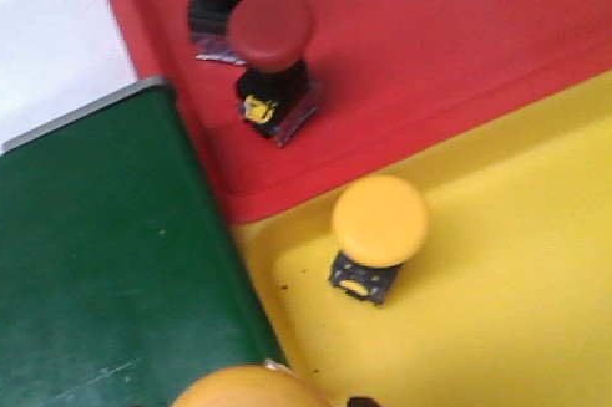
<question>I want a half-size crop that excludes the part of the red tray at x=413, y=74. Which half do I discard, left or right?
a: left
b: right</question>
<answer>b</answer>
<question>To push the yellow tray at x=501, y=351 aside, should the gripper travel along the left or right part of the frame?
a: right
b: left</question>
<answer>a</answer>
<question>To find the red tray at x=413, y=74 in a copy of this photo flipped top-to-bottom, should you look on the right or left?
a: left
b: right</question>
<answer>b</answer>
